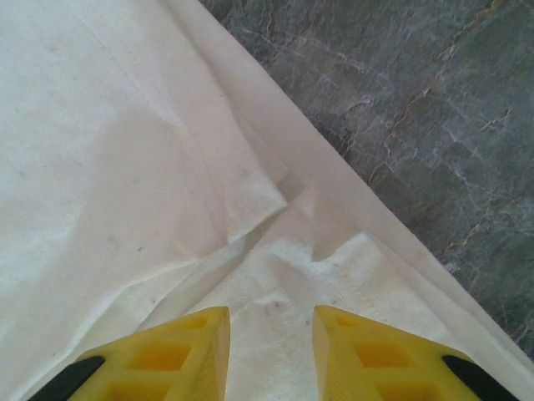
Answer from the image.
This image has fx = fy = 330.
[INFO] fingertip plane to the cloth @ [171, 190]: 3.3 cm.
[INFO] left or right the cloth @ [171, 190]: Left.
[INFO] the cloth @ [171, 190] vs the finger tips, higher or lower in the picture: Higher.
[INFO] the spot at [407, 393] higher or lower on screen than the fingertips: Lower.
